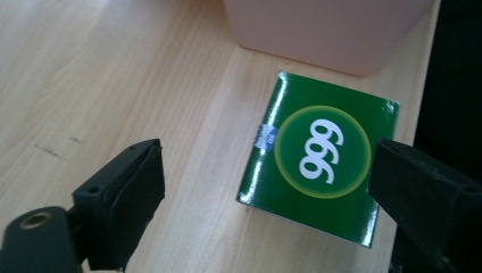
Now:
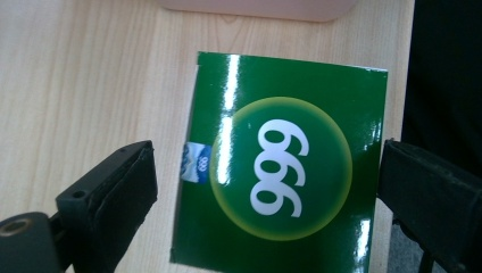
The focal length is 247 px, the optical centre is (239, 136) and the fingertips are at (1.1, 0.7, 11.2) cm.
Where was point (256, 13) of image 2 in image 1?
[307, 60]
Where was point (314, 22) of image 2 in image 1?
[349, 74]
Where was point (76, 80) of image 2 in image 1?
[164, 82]
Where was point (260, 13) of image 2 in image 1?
[311, 61]
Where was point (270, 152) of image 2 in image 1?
[317, 138]
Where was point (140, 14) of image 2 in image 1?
[221, 46]
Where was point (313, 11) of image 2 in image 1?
[348, 66]
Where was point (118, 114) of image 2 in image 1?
[190, 112]
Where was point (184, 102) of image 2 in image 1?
[243, 111]
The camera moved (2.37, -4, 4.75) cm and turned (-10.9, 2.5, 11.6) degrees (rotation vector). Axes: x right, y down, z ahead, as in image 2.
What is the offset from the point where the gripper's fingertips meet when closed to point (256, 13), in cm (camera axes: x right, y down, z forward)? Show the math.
Match in image 1: (307, 60)
Lens distortion: small
Corrected for the turn = (307, 60) rotated by (10.9, -2.5, -11.6) degrees = (278, -6)
Parallax in x = 278 - 256 = 22 px
Pixels from centre = 278 - 239 = 39 px
Depth = (focal length * move right - pixels from centre * move ahead) / parallax = (247 * 2.37 - 39 * 4.75) / 22 = (585.39 - 185.25) / 22 = 400.14 / 22 = 18.2 cm
Right of the camera = (x - centre x) * depth / focal length = (256 - 239) * 18.2 / 247 = 1.3 cm
Down from the camera = (y - centre y) * depth / focal length = (13 - 136) * 18.2 / 247 = -9.1 cm
Offset = (right, down, depth) - fingertips = (1.3, -9.1, 18.2) - (1.1, 0.7, 11.2) = (0.2, -9.8, 7.0) cm
Would the fingertips close on that exact spot? no
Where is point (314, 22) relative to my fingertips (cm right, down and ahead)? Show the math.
Match in image 1: (349, 74)
Lens distortion: small
Corrected for the turn = (349, 74) rotated by (10.9, -2.5, -11.6) degrees = (324, 1)
Parallax in y = 1 - 22 = -21 px
Pixels from centre = 1 - 136 = -135 px
Depth = (focal length * move down - pixels from centre * move ahead) / parallax = (247 * (-4) - (-135) * 4.75) / (-21) = (-988 - (-641.25)) / (-21) = -346.75 / (-21) = 16.5 cm
Right of the camera = (x - centre x) * depth / focal length = (314 - 239) * 16.5 / 247 = 5.0 cm
Down from the camera = (y - centre y) * depth / focal length = (22 - 136) * 16.5 / 247 = -7.6 cm
Offset = (right, down, depth) - fingertips = (5.0, -7.6, 16.5) - (1.1, 0.7, 11.2) = (3.9, -8.3, 5.3) cm
Would the fingertips close on that exact spot? no
